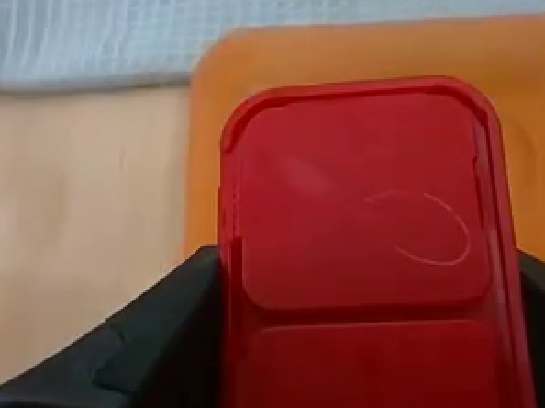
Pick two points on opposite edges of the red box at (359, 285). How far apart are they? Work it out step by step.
Actual size ≈ 4.4 cm
Endpoints: (224, 285), (520, 285)
Size in pixels = 520 − 224 = 296 px
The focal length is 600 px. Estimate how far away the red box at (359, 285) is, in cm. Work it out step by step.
Distance from the camera = focal length × actual size ÷ size in pixels = 600 × 4.4 ÷ 296 = 8.9 cm
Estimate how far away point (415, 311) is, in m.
0.086
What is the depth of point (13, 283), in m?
0.255
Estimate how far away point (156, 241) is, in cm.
25.0
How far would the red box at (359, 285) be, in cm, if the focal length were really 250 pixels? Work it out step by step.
Distance from the camera = focal length × actual size ÷ size in pixels = 250 × 4.4 ÷ 296 = 3.7 cm
